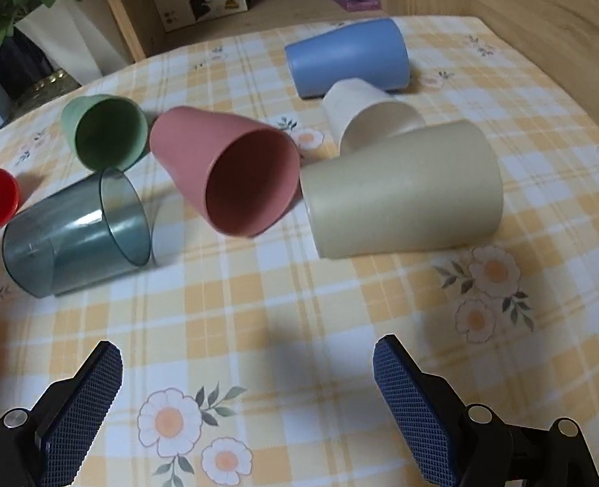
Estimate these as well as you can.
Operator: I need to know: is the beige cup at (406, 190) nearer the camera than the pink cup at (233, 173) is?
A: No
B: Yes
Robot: B: Yes
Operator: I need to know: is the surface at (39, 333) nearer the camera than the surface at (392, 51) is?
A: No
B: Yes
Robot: B: Yes
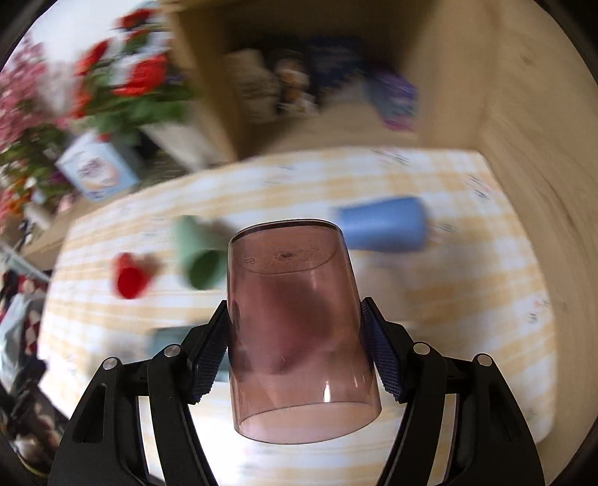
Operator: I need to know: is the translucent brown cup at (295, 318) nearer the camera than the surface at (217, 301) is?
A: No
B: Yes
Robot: B: Yes
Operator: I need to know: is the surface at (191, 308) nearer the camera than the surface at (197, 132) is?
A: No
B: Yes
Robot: B: Yes
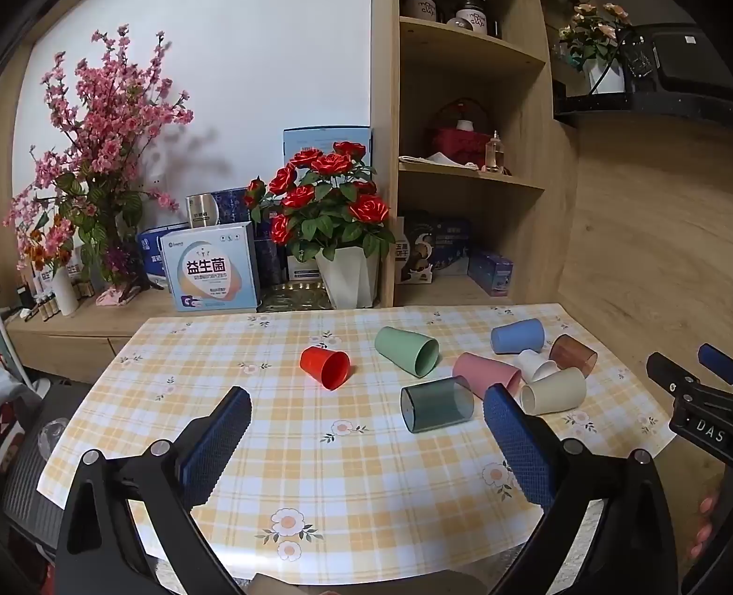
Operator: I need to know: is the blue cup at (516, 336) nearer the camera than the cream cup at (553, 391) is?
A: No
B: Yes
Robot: A: No
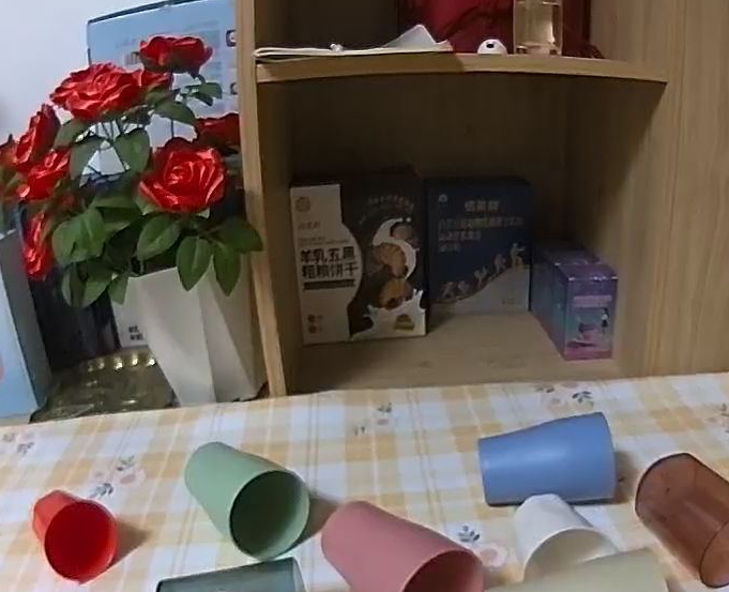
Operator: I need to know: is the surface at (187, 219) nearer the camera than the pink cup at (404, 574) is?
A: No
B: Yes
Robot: A: No
